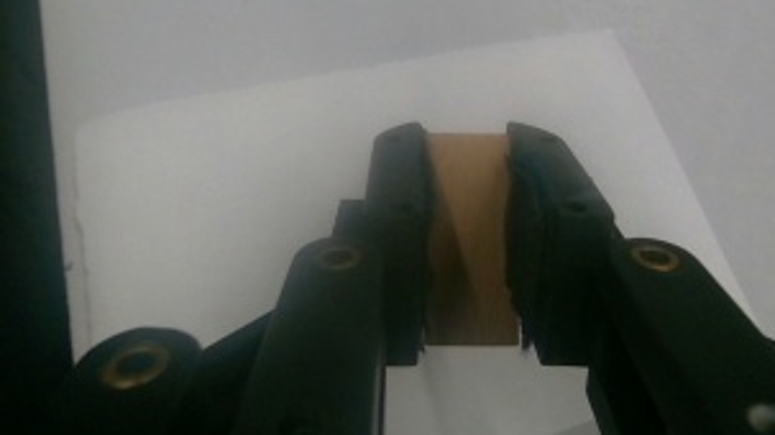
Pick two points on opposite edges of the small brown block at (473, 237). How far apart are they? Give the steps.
True size ≈ 3.6 cm
Edges: (473, 136), (473, 344)
Size in pixels = 344 - 136 = 208 px
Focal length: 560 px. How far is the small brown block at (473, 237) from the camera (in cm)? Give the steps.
Distance = focal length × true size / size in pixels = 560 × 3.6 / 208 = 9.7 cm
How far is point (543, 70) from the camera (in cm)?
15.9
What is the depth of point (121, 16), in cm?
15.0
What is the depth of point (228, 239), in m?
0.130
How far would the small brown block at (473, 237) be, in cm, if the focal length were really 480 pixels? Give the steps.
Distance = focal length × true size / size in pixels = 480 × 3.6 / 208 = 8.3 cm
